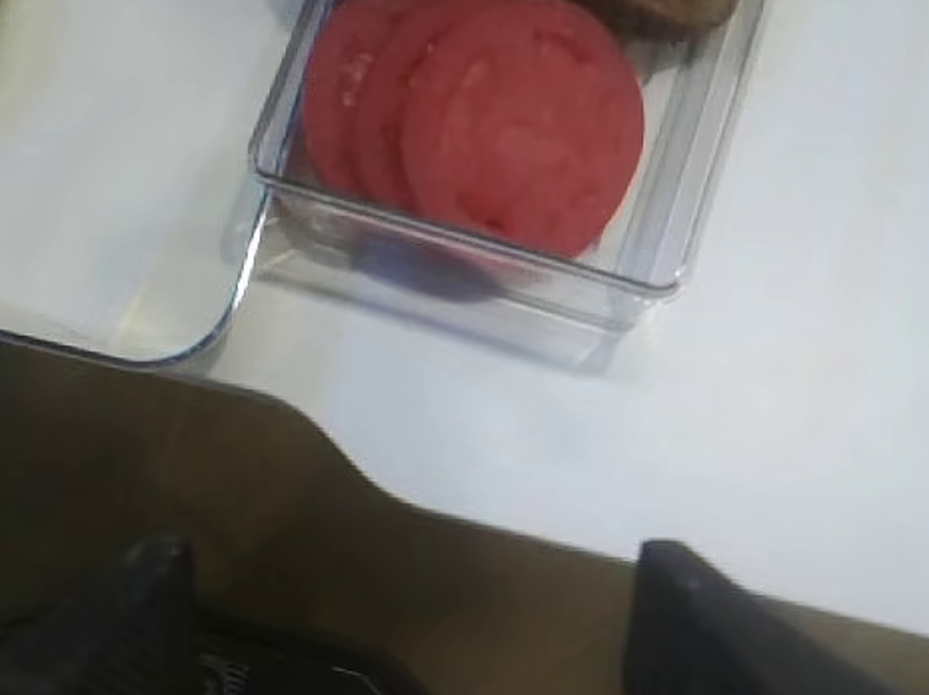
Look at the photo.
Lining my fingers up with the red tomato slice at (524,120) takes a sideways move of thirty-three millimetres to the right.
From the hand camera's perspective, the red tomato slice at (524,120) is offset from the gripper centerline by forty-two millimetres up.
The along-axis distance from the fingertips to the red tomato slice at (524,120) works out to one hundred ninety-four millimetres.
